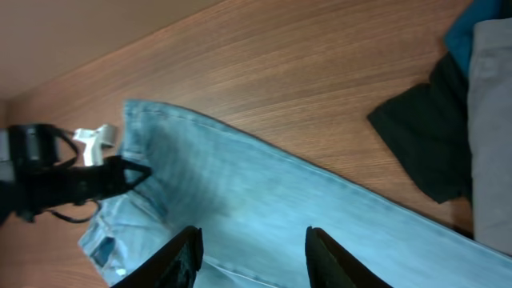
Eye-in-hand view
**Question:** Toward which side of the image, left or right, must the dark cloth @ (418, 121) move to be horizontally centred?
A: right B: left
**Answer:** B

**Question:** Tell me if the light blue denim jeans @ (228, 186) is on the right or left side of the gripper as shown in the photo.
A: right B: left
**Answer:** B

**Question:** which way does the light blue denim jeans @ (228, 186) move in the image to get to the dark cloth @ (418, 121), up or down?
A: up B: down
**Answer:** A

